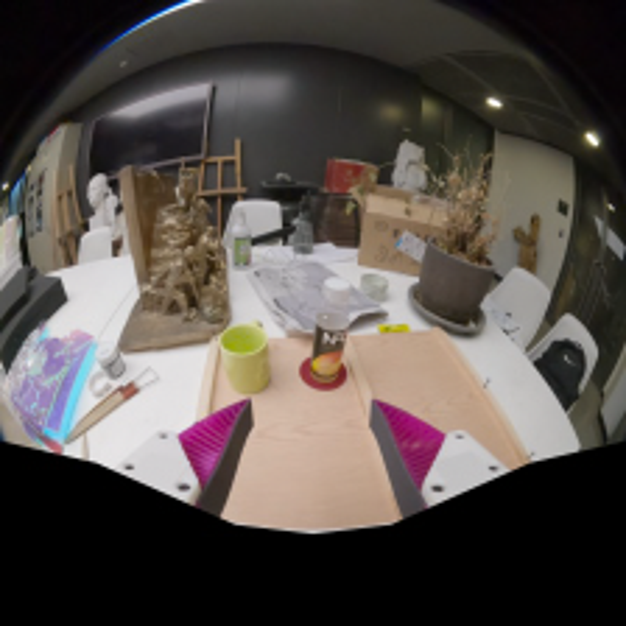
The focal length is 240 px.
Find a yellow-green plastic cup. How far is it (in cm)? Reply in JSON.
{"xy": [247, 359], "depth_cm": 34.7}
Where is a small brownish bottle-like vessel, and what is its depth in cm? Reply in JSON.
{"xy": [328, 350], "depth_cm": 38.9}
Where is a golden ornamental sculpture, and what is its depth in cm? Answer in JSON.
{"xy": [183, 252], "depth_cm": 46.0}
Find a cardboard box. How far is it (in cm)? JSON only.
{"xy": [406, 224], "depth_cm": 79.5}
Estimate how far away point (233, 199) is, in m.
2.09
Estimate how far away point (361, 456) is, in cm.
31.2
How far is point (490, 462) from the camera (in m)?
0.06
